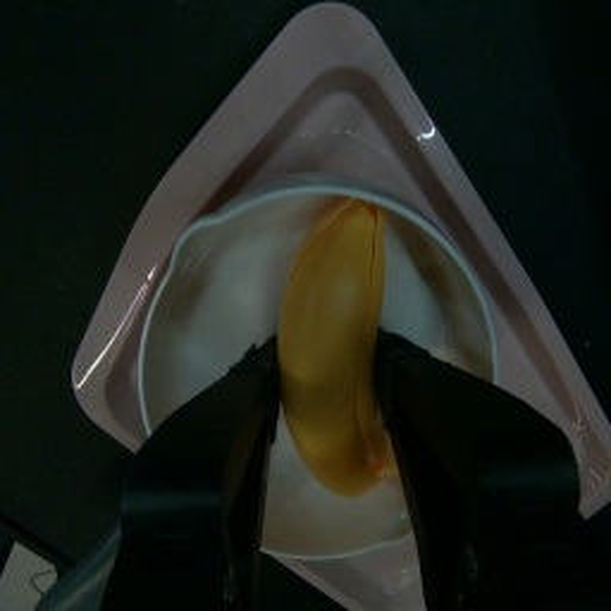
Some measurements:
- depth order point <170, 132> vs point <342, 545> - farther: Point <342, 545>.
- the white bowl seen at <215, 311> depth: 136 millimeters.
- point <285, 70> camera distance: 104 millimeters.
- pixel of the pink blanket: Can't see any pink blanket.
